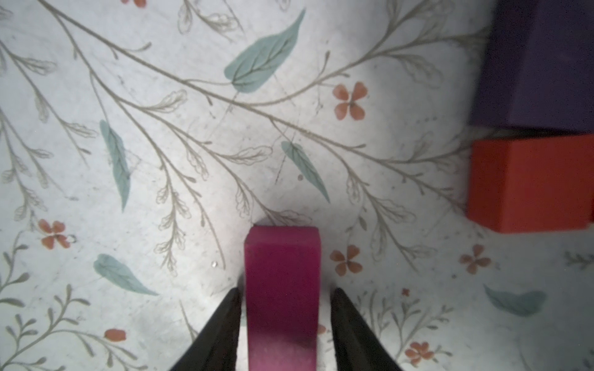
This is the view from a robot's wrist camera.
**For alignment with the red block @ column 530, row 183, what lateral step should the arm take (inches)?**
right 3.0

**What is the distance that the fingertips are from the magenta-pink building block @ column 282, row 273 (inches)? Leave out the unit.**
1.1

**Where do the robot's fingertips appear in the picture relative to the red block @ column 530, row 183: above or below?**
below

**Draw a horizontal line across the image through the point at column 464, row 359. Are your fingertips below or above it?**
above

